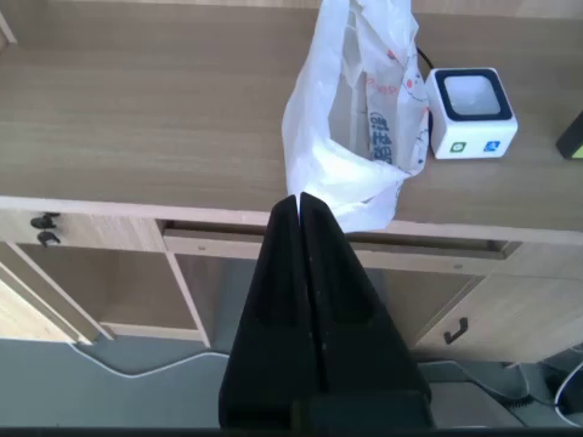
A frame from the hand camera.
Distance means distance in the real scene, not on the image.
point 294,131 distance from point 120,347: 94.6 cm.
distance from camera to point 294,131: 42.9 cm.
point 171,194 depth estimate: 49.3 cm.
distance from camera to point 575,306: 74.1 cm.
spatial distance point 33,67 to point 171,194: 37.5 cm.
